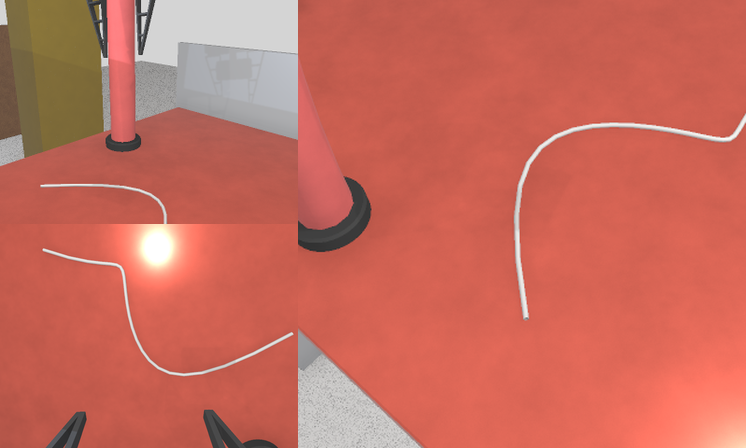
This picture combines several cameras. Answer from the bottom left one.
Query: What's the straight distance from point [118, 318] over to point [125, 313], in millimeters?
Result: Straight line: 18 millimeters.
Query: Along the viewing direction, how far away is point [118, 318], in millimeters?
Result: Point [118, 318] sits about 365 millimeters away.
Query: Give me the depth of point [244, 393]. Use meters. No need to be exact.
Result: It's 0.36 meters away.
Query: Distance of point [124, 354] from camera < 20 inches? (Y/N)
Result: Y.
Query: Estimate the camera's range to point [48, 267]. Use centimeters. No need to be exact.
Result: It's about 36 centimeters away.
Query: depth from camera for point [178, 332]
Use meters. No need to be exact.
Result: It's about 0.36 meters away.
